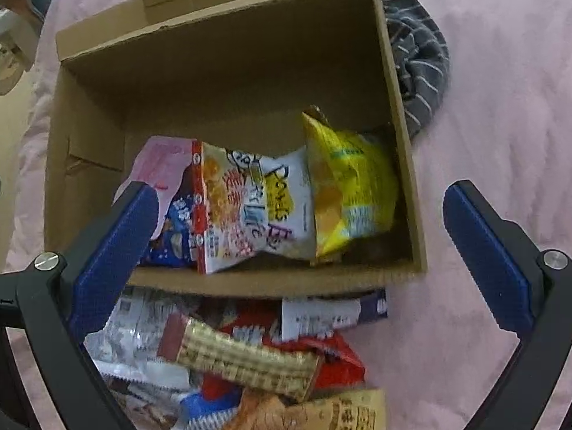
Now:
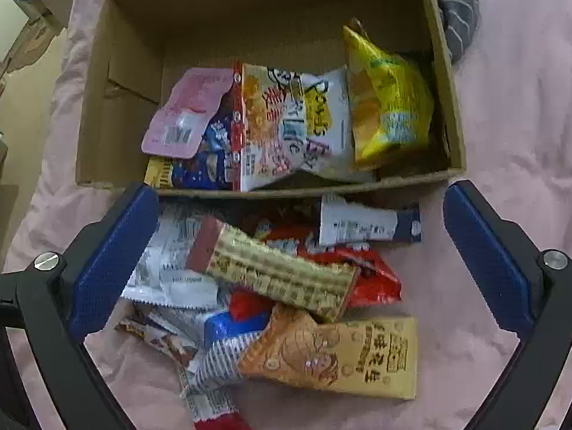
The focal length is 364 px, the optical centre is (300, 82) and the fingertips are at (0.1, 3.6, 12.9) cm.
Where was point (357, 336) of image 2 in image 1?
[325, 413]
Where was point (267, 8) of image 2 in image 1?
[227, 76]
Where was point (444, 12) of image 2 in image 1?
[412, 78]
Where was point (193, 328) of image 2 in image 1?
[170, 402]
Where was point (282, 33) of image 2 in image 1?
[243, 102]
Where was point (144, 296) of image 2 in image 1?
[121, 372]
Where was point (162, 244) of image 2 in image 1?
[135, 323]
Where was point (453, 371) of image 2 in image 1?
out of view
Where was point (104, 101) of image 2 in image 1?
[66, 178]
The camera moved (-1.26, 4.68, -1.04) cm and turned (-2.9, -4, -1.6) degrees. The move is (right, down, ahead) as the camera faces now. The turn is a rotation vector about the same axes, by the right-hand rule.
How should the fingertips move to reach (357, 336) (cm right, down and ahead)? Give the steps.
In image 1: (325, 413)
Lens distortion: too large to triangulate
Depth ≈ 17.0 cm
Right of the camera ≈ 3.3 cm
Down from the camera ≈ 14.5 cm
From the fingertips = (right, down, depth) - fingertips = (3.3, 14.5, 17.0) - (0.1, 3.6, 12.9) = (3.2, 10.9, 4.1) cm
Between the fingers? no
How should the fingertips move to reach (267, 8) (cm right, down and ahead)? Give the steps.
In image 1: (227, 76)
Lens distortion: small
Without the rotation = (227, 76) rotated by (2.9, 4, 1.6) degrees = (253, 56)
Disparity in y = 56 - 8 = 48 px
Pixels from centre = 56 - 82 = -26 px
Depth = (focal length × move down - pixels from centre × move ahead) / disparity = (364 × 4.68 - (-26) × (-1.04)) / 48 = (1703.52 - 27.04) / 48 = 1676.48 / 48 = 34.9 cm
Right of the camera = (x - centre x) × depth / focal length = (267 - 300) × 34.9 / 364 = -3.2 cm
Down from the camera = (y - centre y) × depth / focal length = (8 - 82) × 34.9 / 364 = -7.1 cm
From the fingertips = (right, down, depth) - fingertips = (-3.2, -7.1, 34.9) - (0.1, 3.6, 12.9) = (-3.3, -10.7, 22.0) cm
Between the fingers? no
